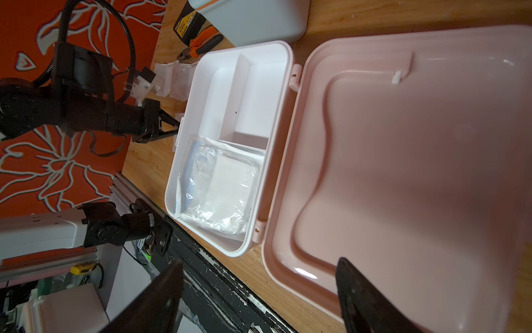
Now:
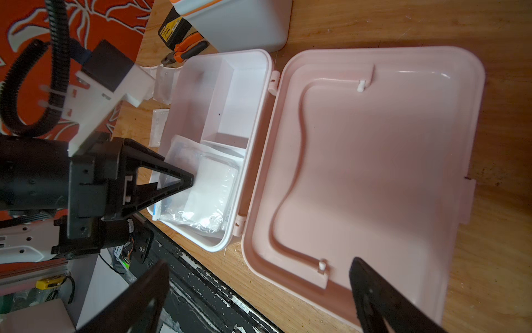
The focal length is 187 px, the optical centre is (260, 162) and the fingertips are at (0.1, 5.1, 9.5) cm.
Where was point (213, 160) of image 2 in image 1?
[231, 158]
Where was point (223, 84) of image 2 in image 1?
[240, 80]
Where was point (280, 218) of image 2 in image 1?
[302, 222]
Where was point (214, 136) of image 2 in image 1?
[231, 135]
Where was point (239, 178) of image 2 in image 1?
[260, 178]
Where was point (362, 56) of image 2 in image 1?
[398, 43]
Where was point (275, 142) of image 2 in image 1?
[297, 141]
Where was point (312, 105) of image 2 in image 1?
[338, 101]
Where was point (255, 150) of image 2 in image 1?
[275, 149]
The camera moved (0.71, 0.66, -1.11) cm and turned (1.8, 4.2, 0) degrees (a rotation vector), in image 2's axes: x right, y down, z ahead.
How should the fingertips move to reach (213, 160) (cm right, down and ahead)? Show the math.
Same point in image 1: (231, 158)
Lens distortion: small
Corrected for the turn = (231, 158) rotated by (-1.8, -4.2, 0) degrees = (217, 164)
Shift in x = 217 - 213 = 4 px, too small to triangulate
Depth by eye: about 23.7 cm
Right of the camera = (x - centre x) * depth / focal length = (213 - 260) * 23.7 / 187 = -6.0 cm
Down from the camera = (y - centre y) * depth / focal length = (160 - 162) * 23.7 / 187 = -0.3 cm
Offset = (right, down, depth) - fingertips = (-6.0, -0.3, 23.7) - (0.1, 5.1, 9.5) = (-6.1, -5.4, 14.2) cm
Between the fingers? no
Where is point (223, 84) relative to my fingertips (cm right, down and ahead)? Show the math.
Same point in image 1: (240, 80)
Lens distortion: small
Corrected for the turn = (240, 80) rotated by (-1.8, -4.2, 0) degrees = (226, 86)
Shift in x = 226 - 223 = 3 px, too small to triangulate
Depth by eye: about 25.8 cm
Right of the camera: about -5.1 cm
Down from the camera: about -10.1 cm
Offset = (right, down, depth) - fingertips = (-5.1, -10.1, 25.8) - (0.1, 5.1, 9.5) = (-5.2, -15.2, 16.3) cm
Between the fingers? no
